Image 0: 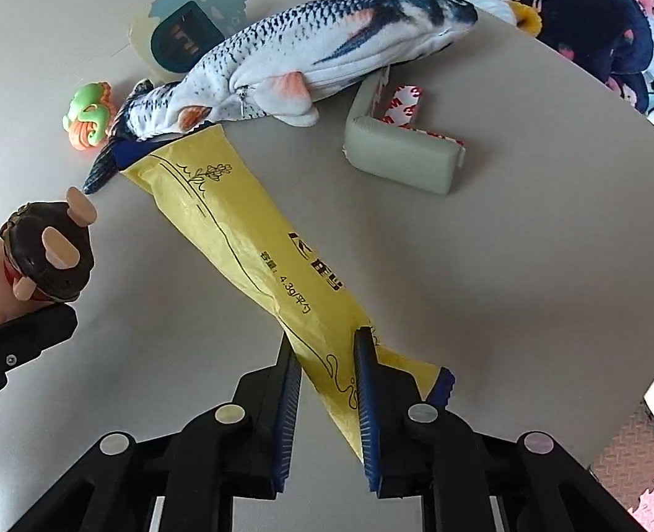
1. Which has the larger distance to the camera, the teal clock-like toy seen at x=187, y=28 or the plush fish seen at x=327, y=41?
teal clock-like toy
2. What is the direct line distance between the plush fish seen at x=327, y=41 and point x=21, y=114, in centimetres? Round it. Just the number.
37
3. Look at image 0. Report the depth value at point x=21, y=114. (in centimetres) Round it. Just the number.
29
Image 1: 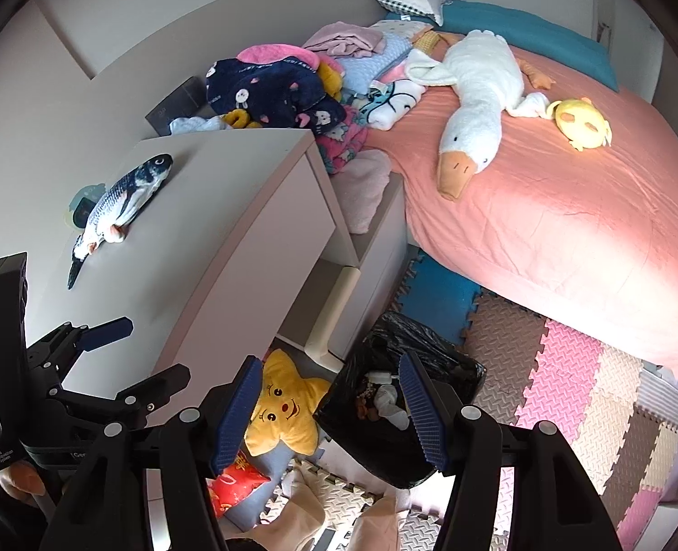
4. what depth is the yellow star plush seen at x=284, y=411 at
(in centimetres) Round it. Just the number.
77
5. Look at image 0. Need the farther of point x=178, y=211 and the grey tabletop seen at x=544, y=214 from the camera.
grey tabletop seen at x=544, y=214
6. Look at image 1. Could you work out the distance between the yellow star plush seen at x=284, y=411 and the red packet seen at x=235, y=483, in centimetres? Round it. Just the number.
33
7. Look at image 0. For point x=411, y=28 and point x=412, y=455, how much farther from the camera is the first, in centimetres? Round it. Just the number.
10
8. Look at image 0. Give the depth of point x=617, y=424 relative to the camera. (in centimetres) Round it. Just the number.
12
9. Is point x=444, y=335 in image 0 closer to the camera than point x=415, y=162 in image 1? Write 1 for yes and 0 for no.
1
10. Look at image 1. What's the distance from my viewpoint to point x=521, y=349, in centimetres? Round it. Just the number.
76
